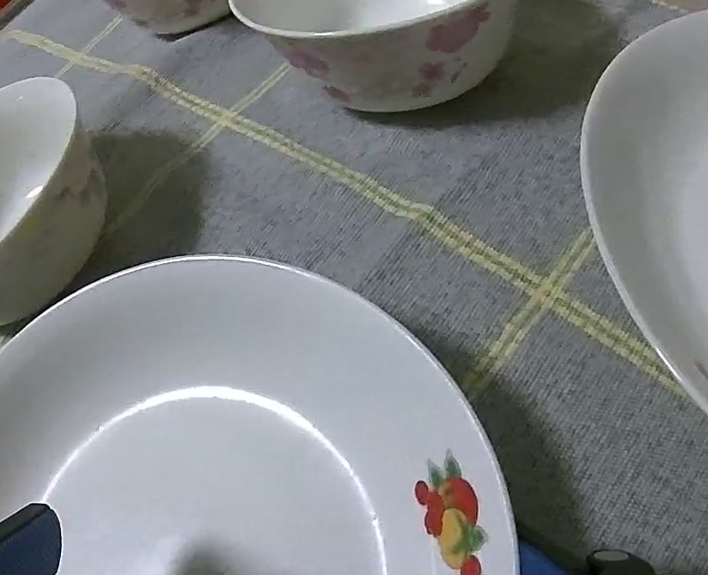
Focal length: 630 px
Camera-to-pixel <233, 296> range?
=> 6.7 in.
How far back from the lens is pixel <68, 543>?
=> 6.6 in.
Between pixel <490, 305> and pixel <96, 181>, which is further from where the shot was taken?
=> Pixel <96, 181>.
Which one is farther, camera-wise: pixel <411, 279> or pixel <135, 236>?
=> Pixel <135, 236>.
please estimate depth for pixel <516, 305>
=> 7.1 in.
